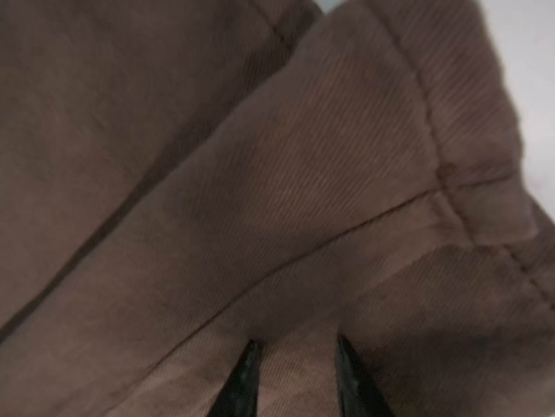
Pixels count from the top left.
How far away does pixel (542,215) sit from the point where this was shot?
approx. 7.2 cm
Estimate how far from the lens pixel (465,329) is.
approx. 8.1 cm
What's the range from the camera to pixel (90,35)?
approx. 9.0 cm
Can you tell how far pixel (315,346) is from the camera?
approx. 8.9 cm
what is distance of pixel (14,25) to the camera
approx. 9.1 cm
